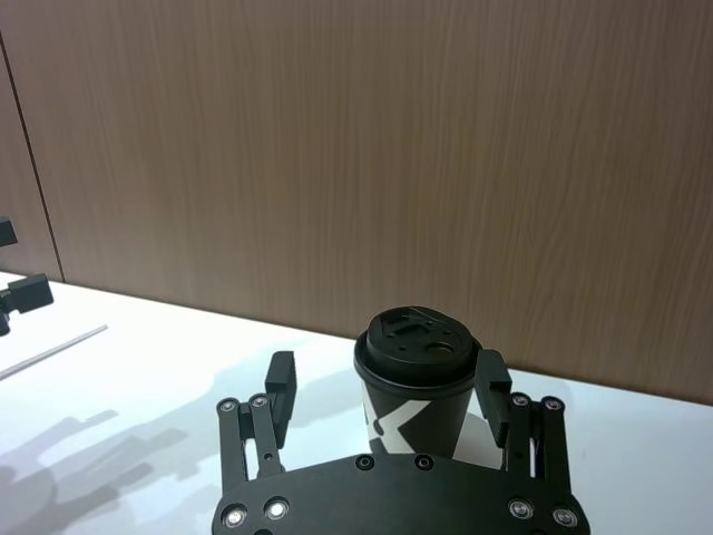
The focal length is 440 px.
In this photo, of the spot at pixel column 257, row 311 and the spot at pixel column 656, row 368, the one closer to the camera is the spot at pixel column 656, row 368.
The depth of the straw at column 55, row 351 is 47.3 cm.
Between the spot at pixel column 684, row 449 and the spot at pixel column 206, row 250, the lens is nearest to the spot at pixel column 684, row 449.
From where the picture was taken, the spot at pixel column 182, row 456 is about 34.1 cm away.
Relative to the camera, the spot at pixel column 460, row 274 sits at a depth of 43.5 cm.
